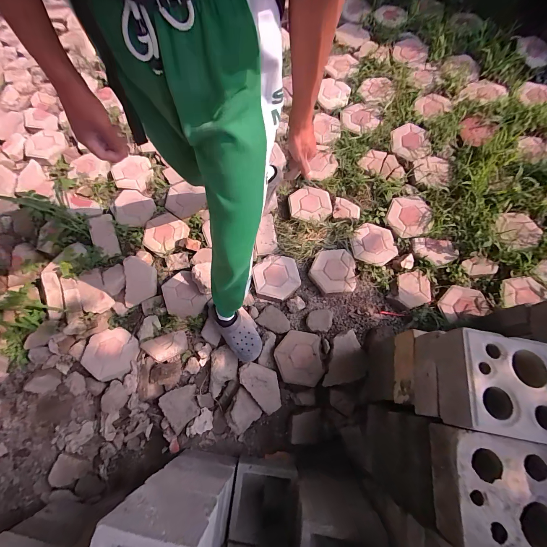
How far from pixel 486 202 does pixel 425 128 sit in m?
0.47

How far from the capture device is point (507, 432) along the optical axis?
1.694ft

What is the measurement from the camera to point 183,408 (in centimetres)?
96.9

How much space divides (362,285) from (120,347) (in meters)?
1.04

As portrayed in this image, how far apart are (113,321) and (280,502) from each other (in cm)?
93.0

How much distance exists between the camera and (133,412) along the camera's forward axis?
97.1cm

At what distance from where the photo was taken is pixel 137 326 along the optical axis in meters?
1.10

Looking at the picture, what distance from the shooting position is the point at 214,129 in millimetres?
450

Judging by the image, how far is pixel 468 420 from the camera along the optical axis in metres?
0.52

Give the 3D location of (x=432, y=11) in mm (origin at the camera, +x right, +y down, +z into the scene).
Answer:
(848, -1401, 1512)

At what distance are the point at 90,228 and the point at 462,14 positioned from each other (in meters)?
2.17

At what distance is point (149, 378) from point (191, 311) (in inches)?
11.99

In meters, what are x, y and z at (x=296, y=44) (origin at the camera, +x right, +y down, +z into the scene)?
(0.033, -0.345, 0.415)

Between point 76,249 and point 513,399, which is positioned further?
point 76,249

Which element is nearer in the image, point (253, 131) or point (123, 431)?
point (253, 131)

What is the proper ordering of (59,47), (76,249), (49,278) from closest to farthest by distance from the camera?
1. (59,47)
2. (49,278)
3. (76,249)

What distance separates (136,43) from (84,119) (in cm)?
14.9

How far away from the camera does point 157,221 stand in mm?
1253

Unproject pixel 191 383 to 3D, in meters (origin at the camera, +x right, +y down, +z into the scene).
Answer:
(-0.332, 0.443, 1.023)

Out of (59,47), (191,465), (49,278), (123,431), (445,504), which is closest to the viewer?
(59,47)

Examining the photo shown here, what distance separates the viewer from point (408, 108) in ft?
4.54

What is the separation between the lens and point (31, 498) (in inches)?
33.72

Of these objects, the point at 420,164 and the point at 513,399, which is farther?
the point at 420,164
